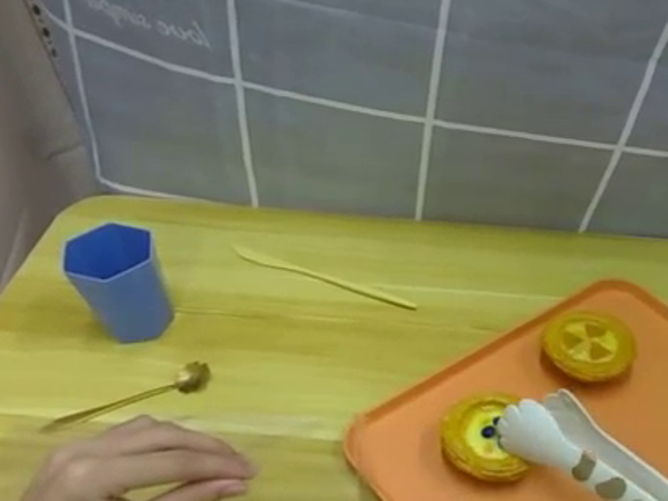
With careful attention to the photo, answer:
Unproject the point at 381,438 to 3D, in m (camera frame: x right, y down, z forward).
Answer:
(0.035, 0.151, 0.548)

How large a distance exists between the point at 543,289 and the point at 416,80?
223mm

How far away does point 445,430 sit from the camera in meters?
0.52

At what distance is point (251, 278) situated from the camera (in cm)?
68.9

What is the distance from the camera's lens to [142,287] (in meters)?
0.62

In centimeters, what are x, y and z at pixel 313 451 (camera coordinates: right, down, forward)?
(-1.3, 16.0, 55.2)

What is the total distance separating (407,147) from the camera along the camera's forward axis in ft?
2.11

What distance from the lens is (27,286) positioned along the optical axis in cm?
69.3

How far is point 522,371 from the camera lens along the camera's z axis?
57.2 centimetres

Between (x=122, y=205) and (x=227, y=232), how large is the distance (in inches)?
4.05

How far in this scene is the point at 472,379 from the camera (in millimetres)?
569

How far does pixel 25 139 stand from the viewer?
851 millimetres

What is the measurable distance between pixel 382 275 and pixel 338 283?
4.0 cm

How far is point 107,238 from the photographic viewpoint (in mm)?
610

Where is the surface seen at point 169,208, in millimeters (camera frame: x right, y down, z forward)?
(-151, -43, 764)
